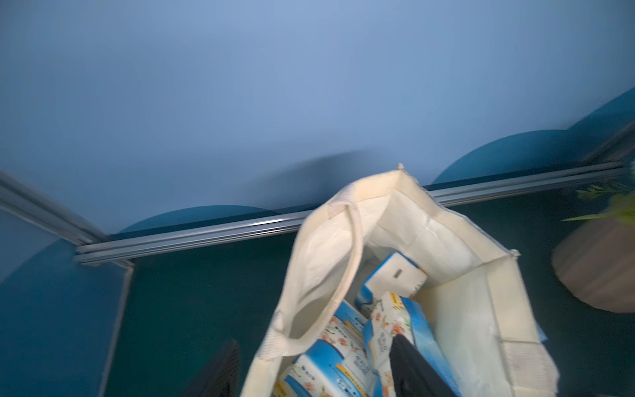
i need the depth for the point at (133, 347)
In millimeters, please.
Its depth is about 427 mm.
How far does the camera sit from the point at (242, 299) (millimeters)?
Maybe 462 mm.
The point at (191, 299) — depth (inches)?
It's 18.3 in away.
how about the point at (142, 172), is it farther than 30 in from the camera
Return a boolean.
false
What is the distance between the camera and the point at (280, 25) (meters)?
The camera is 0.252 m from the point at (280, 25).
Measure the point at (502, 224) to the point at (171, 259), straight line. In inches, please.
About 31.1 in.
